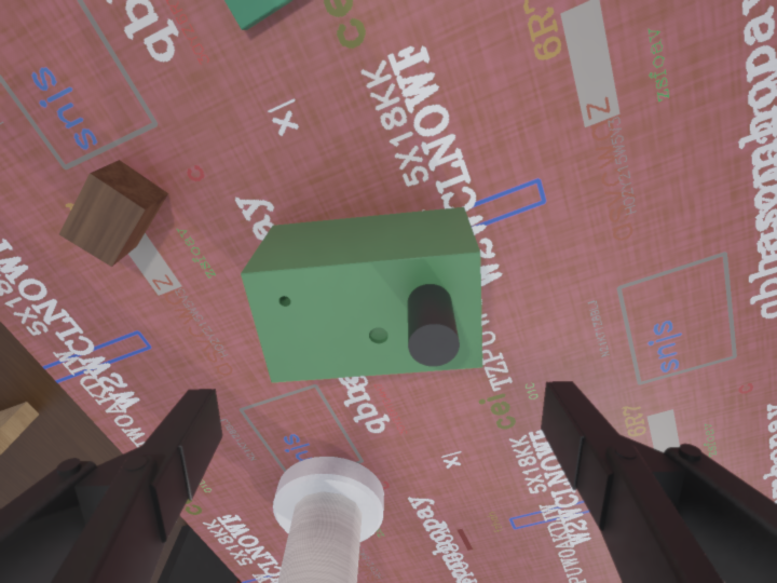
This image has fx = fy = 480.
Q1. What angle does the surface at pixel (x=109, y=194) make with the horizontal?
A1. roughly 1°

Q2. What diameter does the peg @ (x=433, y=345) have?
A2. roughly 0.9 in

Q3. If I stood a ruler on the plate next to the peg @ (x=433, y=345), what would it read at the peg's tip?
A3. roughly 1.4 in

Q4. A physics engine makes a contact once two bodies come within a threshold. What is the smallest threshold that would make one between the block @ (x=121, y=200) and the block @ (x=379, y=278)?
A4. roughly 2.5 in

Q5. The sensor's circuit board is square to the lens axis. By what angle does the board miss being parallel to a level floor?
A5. roughly 28°

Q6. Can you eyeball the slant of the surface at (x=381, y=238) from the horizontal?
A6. roughly 90°

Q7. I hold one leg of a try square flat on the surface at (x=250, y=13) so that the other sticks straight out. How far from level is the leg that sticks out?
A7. roughly 89°

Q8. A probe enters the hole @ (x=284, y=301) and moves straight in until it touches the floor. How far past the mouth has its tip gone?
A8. roughly 0.2 in

